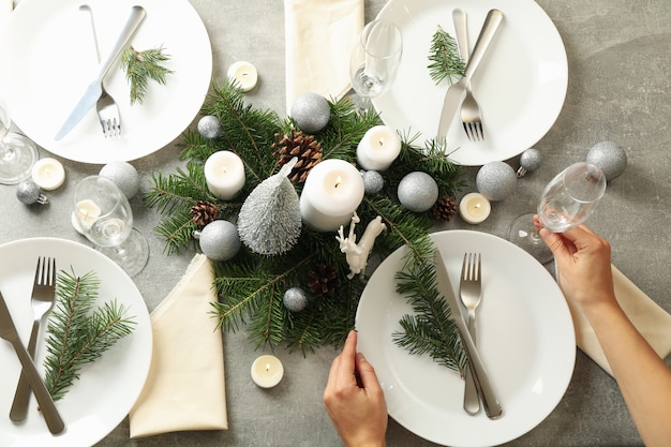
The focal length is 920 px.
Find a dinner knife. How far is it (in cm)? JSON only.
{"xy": [467, 342], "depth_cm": 110.4}
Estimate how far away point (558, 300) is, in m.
1.113
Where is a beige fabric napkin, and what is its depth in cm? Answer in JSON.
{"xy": [184, 361], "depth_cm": 109.1}
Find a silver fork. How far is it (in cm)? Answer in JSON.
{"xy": [40, 313], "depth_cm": 107.4}
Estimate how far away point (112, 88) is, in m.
1.161
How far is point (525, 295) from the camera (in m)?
1.131
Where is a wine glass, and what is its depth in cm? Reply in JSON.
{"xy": [109, 223], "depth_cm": 107.7}
